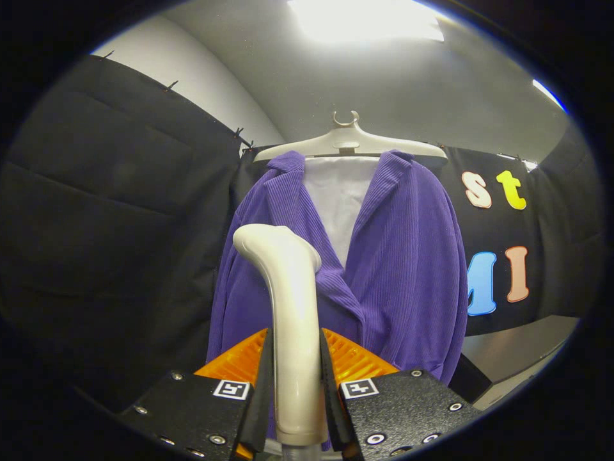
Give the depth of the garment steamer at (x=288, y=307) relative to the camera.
0.125 m
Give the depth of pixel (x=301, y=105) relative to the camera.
2.156 m
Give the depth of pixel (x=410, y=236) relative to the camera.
0.241 m
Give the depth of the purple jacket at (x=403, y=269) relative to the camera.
0.229 m
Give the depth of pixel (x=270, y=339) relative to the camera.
0.114 m
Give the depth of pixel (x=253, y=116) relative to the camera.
1.997 m
